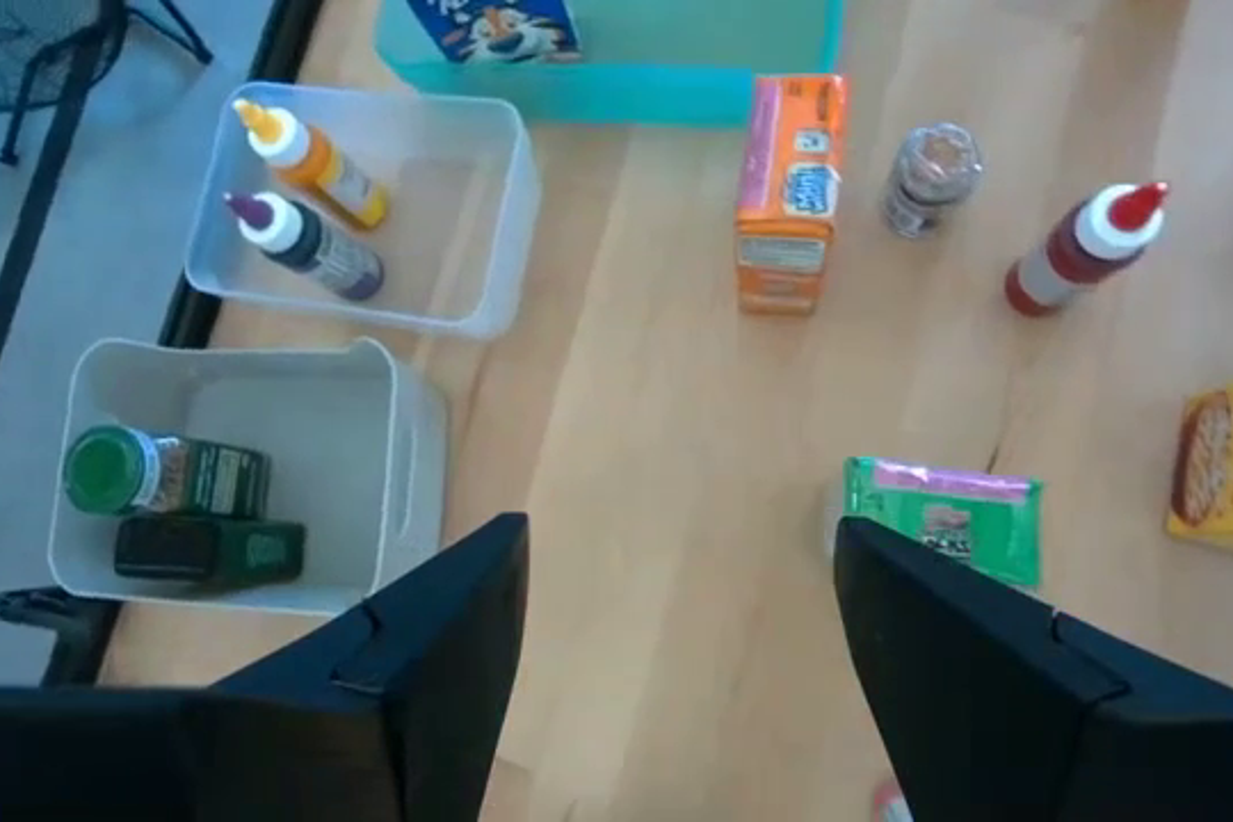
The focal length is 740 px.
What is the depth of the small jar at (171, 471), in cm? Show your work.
True size ≈ 10.7 cm
Endpoints: (64, 469), (268, 473)
Size in the image = √((268 − 64)² + (473 − 469)²) = 204 px
Distance = focal length × true size / size in the image = 740 × 10.7 / 204 = 38.8 cm
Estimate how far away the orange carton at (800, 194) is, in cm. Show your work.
True size ≈ 3.8 cm
Endpoints: (741, 187), (836, 199)
Size in the image = √((836 − 741)² + (199 − 187)²) = 96 px
Distance = focal length × true size / size in the image = 740 × 3.8 / 96 = 29.3 cm
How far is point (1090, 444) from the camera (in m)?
0.377
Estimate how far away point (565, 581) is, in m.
0.418
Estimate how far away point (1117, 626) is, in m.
0.363
